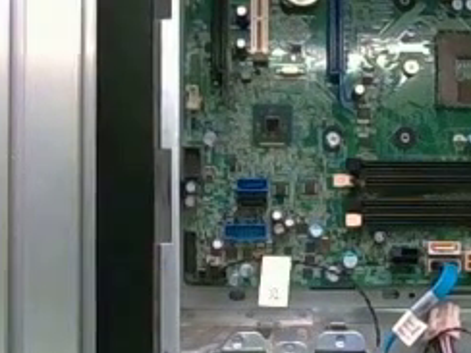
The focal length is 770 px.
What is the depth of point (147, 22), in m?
0.253
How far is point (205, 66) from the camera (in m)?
0.408
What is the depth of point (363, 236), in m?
0.409
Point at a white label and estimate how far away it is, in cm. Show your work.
Position in the image: (277, 267)
Opposite edges: (275, 257), (275, 305)
Apparent size = 305 - 257 = 48 px
Actual size ~ 2.3 cm
Distance = focal length * actual size / apparent size = 770 * 2.3 / 48 = 36.9 cm
